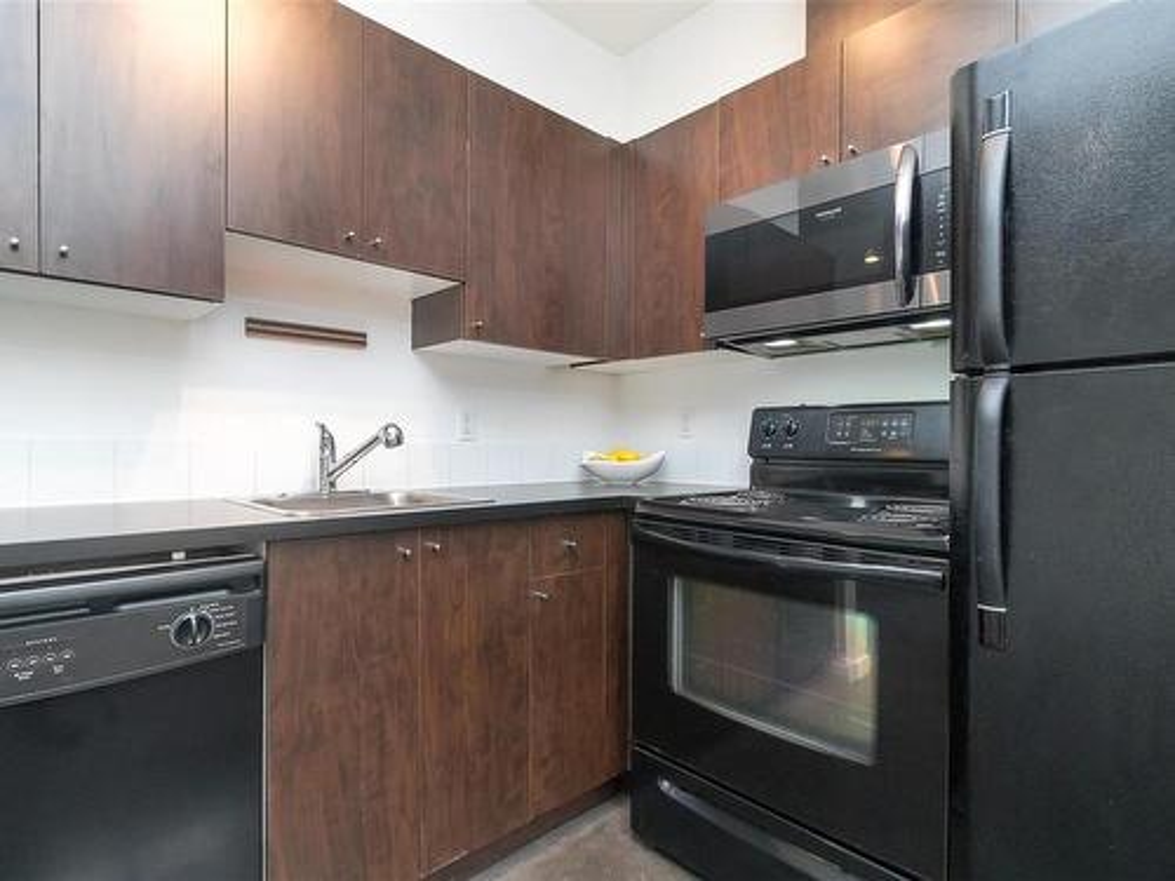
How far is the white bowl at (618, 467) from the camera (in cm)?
238.9
